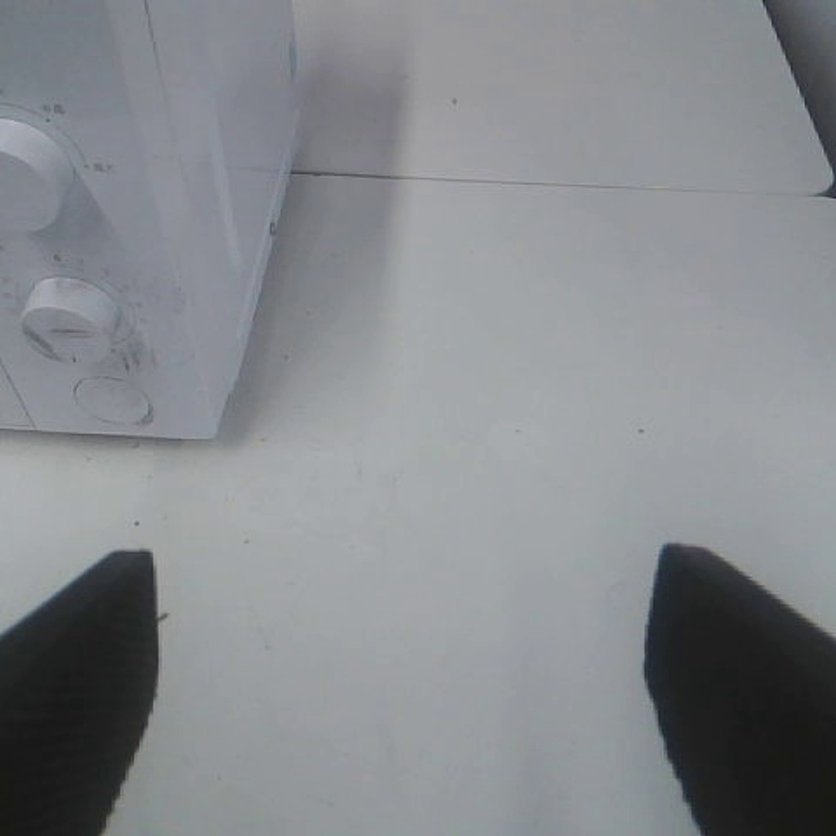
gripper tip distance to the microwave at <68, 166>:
254 mm
